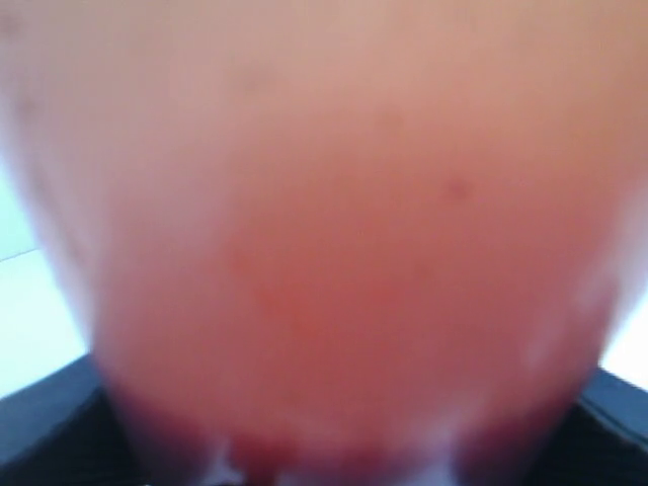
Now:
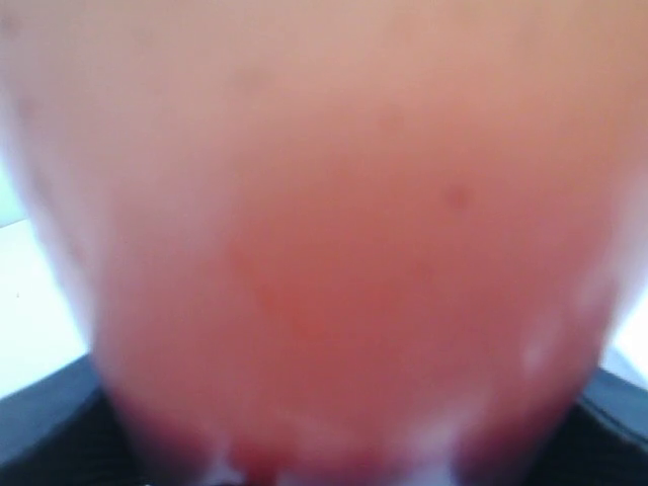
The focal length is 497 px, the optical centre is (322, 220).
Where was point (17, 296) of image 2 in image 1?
out of view
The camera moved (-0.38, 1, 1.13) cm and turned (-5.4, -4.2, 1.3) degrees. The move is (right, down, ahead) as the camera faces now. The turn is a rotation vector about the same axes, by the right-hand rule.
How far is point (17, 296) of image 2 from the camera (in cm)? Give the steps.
Match in image 1: out of view, so can't triangulate
Depth by eye ≈ 42.3 cm
